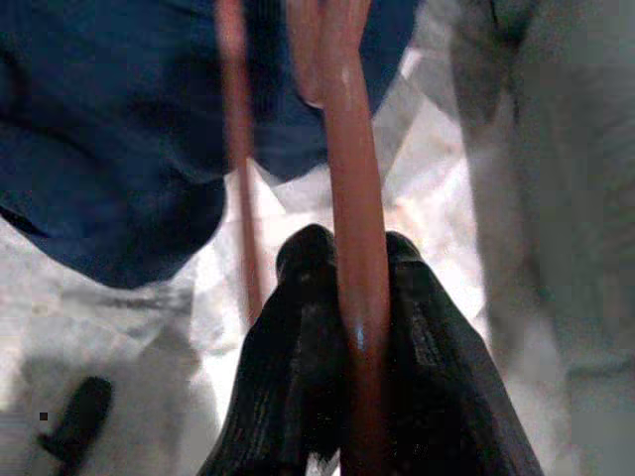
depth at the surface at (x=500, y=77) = 973 millimetres
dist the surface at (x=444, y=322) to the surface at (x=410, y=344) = 7 millimetres
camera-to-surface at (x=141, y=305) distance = 755 millimetres
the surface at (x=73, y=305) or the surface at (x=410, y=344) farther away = The surface at (x=73, y=305)
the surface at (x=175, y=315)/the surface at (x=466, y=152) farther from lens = The surface at (x=466, y=152)
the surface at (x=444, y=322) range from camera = 62 millimetres
